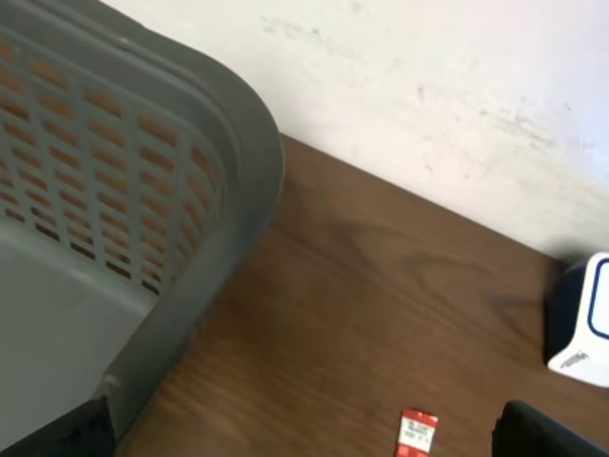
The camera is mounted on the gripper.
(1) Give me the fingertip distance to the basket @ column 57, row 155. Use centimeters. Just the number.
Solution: 30.3
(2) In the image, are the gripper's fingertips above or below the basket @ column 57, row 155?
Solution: below
